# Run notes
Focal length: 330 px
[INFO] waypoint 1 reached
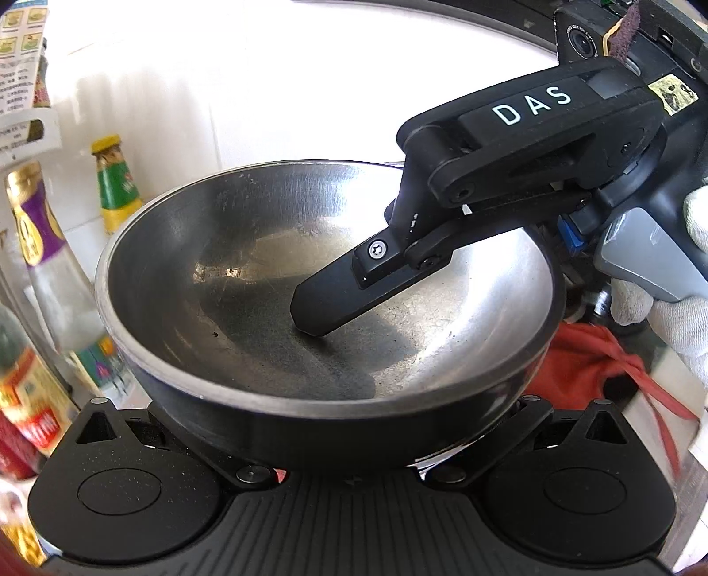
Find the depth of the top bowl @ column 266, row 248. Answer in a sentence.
The distance between the lens and the top bowl @ column 266, row 248 is 15.6 cm.
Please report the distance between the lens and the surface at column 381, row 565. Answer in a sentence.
The distance from the camera to the surface at column 381, row 565 is 3.8 cm.
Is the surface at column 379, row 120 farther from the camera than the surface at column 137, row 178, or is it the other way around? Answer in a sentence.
Of the surface at column 379, row 120 and the surface at column 137, row 178, the one with the larger depth is the surface at column 379, row 120.
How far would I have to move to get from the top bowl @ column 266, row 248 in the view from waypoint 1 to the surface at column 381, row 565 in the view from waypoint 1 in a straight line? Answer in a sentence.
The distance separating the top bowl @ column 266, row 248 in the view from waypoint 1 and the surface at column 381, row 565 in the view from waypoint 1 is roughly 14.3 cm.
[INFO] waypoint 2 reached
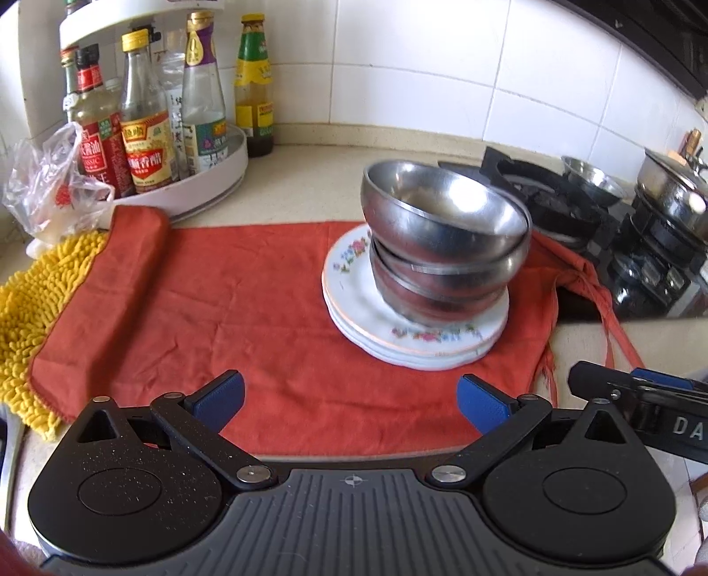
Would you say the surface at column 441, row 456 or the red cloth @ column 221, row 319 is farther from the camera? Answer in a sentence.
Between the surface at column 441, row 456 and the red cloth @ column 221, row 319, the greater distance from the camera belongs to the red cloth @ column 221, row 319.
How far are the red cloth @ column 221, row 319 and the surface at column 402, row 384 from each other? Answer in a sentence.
The Euclidean distance from the red cloth @ column 221, row 319 to the surface at column 402, row 384 measures 17.1 cm.
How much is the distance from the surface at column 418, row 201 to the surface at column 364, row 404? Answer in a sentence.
The straight-line distance between the surface at column 418, row 201 and the surface at column 364, row 404 is 16.0 cm.
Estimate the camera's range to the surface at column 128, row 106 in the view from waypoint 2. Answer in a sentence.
The depth of the surface at column 128, row 106 in the view from waypoint 2 is 26.0 cm.
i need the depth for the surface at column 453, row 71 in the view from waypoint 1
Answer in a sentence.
The image puts the surface at column 453, row 71 in the view from waypoint 1 at a depth of 42.4 cm.
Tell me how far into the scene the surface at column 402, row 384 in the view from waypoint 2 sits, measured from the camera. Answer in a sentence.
The estimated depth of the surface at column 402, row 384 in the view from waypoint 2 from the camera is 25.5 cm.
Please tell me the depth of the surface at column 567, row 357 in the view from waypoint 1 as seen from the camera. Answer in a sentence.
The camera's distance to the surface at column 567, row 357 in the view from waypoint 1 comes out to 29.2 cm.
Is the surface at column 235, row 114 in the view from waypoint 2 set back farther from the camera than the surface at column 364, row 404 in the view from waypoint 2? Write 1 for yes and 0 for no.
1
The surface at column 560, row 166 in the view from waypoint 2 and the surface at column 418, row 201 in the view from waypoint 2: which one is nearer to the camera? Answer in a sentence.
The surface at column 560, row 166 in the view from waypoint 2 and the surface at column 418, row 201 in the view from waypoint 2 differ in depth, and the closer of them is the surface at column 418, row 201 in the view from waypoint 2.
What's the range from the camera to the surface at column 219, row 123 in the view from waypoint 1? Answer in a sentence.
The depth of the surface at column 219, row 123 in the view from waypoint 1 is 43.3 cm.
